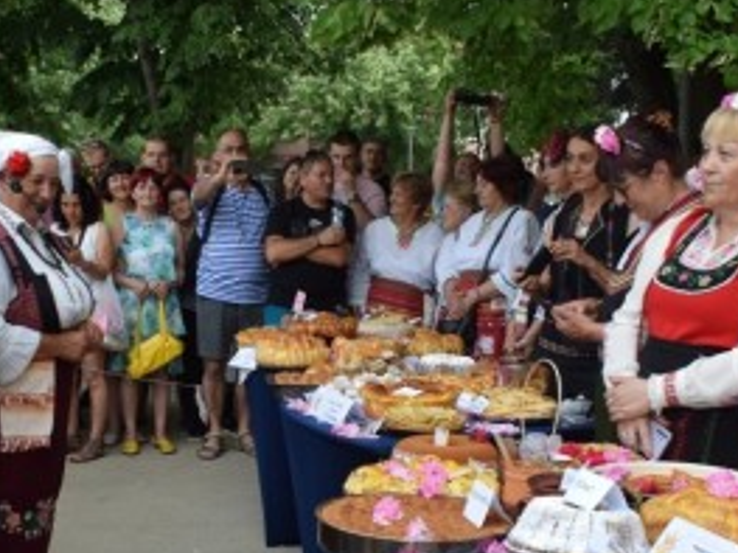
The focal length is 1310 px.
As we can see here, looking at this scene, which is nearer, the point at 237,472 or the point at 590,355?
the point at 590,355

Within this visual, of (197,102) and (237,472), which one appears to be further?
(197,102)

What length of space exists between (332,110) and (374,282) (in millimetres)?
23582

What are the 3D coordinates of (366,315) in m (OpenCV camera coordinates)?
(-0.02, 0.23, 7.52)

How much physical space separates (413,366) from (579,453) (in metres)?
1.97

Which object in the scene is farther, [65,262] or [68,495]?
[68,495]

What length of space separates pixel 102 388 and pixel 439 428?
454 cm

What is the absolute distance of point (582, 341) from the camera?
17.7 ft

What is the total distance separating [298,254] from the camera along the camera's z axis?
7.76 meters

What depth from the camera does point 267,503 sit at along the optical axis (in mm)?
6212

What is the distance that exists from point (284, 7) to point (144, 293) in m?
4.97

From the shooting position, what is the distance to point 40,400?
4138mm

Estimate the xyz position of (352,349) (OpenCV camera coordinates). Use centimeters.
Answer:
(-8, 32, 577)

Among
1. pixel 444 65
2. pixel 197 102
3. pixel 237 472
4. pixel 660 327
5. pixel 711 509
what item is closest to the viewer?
pixel 711 509

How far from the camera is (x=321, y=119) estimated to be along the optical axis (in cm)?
3104

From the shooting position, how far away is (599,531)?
2.72 metres

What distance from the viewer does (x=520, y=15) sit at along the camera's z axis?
5.65 metres

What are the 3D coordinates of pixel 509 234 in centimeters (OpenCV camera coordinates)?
(73, -22, 695)

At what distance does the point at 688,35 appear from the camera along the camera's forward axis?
16.4 feet

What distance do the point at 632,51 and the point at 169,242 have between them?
3.14 meters

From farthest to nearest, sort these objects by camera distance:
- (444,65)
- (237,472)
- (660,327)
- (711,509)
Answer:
(444,65)
(237,472)
(660,327)
(711,509)

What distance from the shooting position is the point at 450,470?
355 centimetres

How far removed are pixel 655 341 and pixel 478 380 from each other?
124 centimetres
